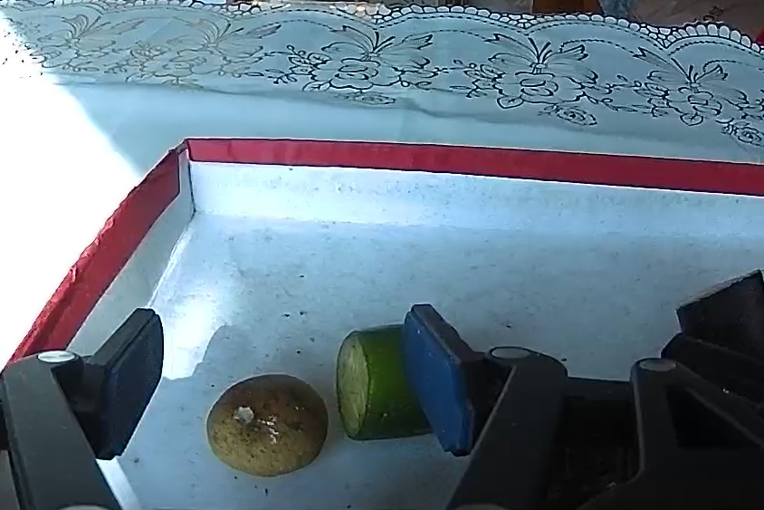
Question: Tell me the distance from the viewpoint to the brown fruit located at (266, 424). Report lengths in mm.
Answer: ~159 mm

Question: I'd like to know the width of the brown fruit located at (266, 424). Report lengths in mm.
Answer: ~31 mm

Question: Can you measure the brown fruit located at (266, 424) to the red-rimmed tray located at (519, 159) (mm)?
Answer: ~156 mm

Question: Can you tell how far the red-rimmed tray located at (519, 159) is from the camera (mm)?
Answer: ~261 mm

